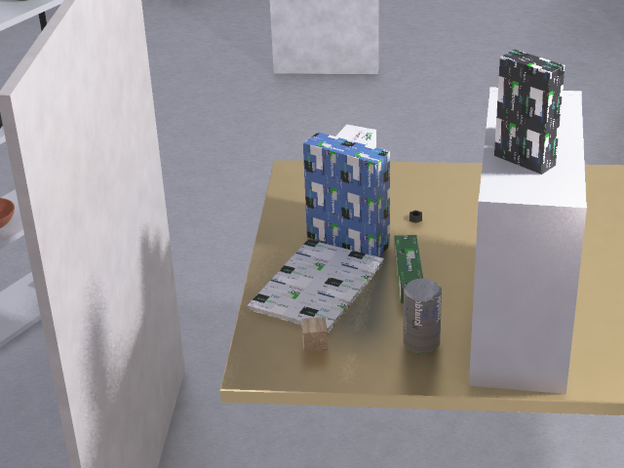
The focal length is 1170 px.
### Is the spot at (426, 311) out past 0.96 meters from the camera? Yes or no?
yes

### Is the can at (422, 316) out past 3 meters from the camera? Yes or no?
no

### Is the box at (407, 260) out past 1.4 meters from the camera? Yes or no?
yes

